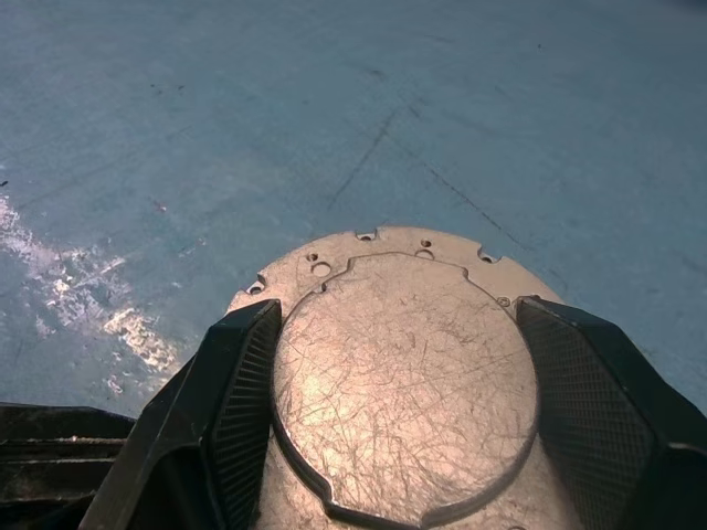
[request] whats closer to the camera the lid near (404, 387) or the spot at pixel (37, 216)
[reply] The lid near (404, 387)
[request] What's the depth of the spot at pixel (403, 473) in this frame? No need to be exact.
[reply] About 8 cm
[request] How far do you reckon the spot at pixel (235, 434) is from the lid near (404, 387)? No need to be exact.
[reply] About 3 cm
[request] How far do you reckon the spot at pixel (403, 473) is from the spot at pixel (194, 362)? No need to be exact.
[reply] About 4 cm
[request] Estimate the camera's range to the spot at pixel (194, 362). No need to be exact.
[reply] About 7 cm
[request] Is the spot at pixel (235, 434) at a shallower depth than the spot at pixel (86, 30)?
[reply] Yes
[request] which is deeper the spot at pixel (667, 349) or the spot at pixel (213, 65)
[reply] The spot at pixel (213, 65)
